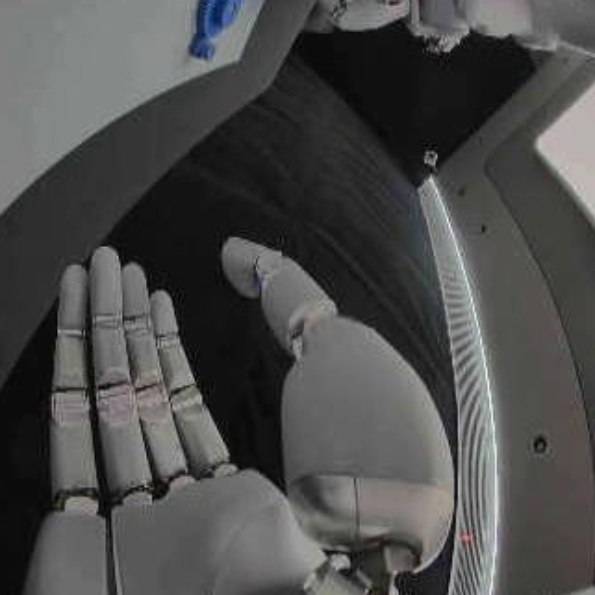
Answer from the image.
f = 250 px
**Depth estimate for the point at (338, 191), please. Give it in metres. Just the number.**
1.51

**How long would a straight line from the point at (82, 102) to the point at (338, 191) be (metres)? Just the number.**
1.52

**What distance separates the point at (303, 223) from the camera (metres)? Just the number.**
1.16

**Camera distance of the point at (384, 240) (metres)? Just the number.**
1.67

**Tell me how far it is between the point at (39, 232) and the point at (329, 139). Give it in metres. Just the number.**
1.97

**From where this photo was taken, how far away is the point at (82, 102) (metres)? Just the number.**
0.10

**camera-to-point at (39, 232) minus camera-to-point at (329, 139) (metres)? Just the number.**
-1.68

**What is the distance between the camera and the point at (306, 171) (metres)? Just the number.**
1.38

